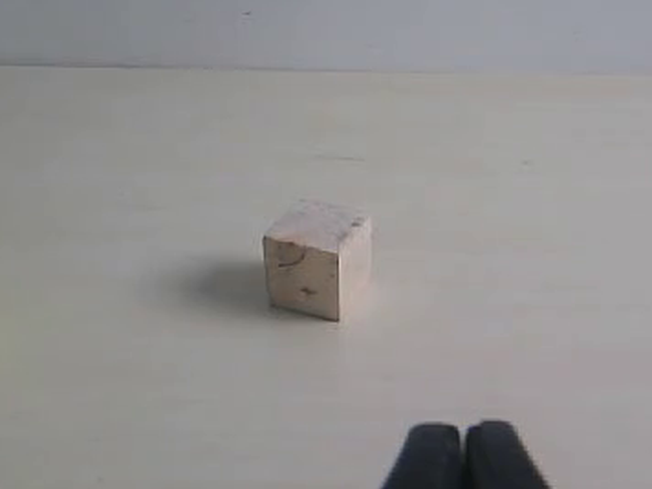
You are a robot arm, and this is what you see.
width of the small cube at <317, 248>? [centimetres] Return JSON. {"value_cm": 5.1}
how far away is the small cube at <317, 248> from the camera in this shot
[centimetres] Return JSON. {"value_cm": 41.7}
